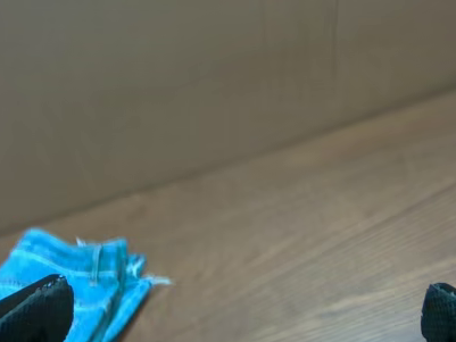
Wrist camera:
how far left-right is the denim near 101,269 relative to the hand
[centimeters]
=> 18.6 cm to the left
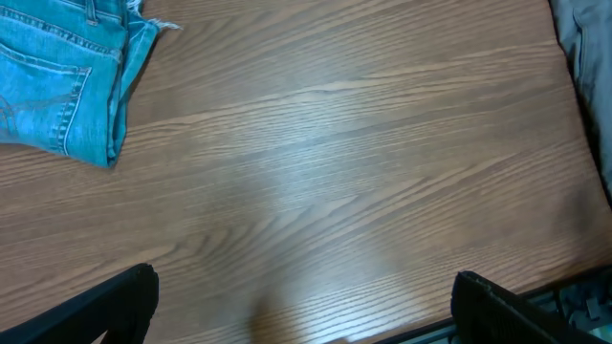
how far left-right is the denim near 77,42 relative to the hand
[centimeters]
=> 26.8 cm to the left
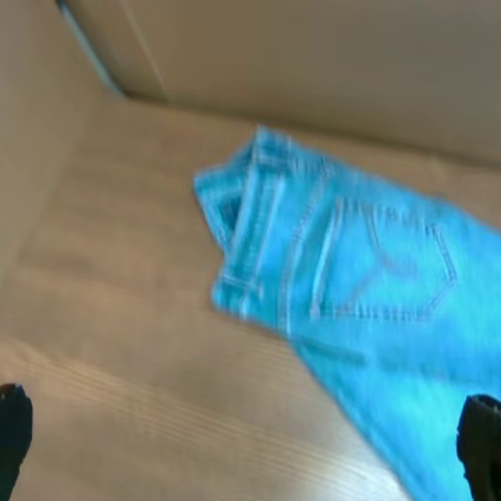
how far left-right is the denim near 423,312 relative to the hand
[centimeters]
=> 18.9 cm to the right
